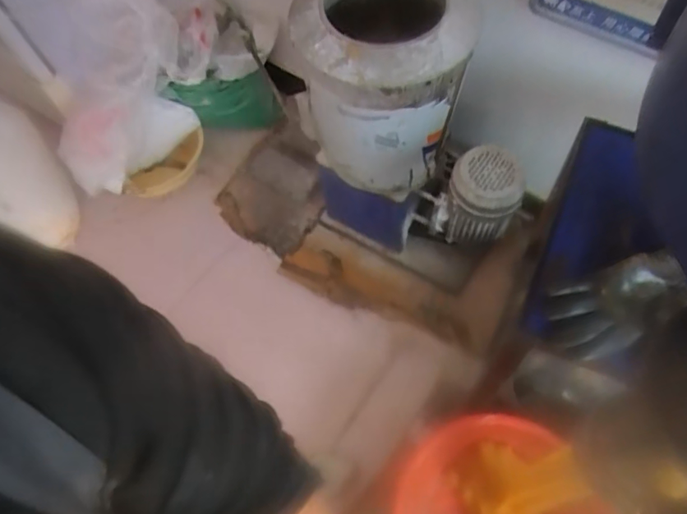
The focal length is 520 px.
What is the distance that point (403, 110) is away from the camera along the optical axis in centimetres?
90.2

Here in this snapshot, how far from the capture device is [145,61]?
1.292 m

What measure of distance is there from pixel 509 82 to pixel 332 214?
0.587 m

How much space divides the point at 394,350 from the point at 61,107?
47.22 inches

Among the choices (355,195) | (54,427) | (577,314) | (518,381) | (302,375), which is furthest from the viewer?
(302,375)

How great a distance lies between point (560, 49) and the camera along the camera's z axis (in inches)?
42.69

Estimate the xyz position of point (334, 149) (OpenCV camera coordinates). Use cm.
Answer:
(-2.0, -23.8, 113.1)

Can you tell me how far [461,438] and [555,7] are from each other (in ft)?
2.896

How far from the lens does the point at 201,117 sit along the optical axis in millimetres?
1546

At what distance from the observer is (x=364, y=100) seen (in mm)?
893

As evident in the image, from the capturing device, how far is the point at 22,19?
1384mm

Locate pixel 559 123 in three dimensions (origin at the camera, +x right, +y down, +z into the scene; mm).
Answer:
(550, -340, 1274)

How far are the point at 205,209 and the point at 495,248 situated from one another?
86.2 cm

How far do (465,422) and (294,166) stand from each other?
0.901 meters

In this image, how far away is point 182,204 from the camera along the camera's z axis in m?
1.609

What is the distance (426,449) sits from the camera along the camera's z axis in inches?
44.84

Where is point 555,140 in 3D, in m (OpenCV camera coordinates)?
(0.556, -0.304, 1.311)

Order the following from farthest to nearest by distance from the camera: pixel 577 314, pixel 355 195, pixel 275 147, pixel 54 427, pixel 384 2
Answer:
pixel 275 147 → pixel 355 195 → pixel 384 2 → pixel 577 314 → pixel 54 427

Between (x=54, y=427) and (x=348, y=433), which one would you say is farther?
(x=348, y=433)

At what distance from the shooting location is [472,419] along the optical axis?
3.637 ft

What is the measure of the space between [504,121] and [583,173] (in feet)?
1.769

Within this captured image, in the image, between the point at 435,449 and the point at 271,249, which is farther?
the point at 271,249

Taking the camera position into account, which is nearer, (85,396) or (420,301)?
(85,396)
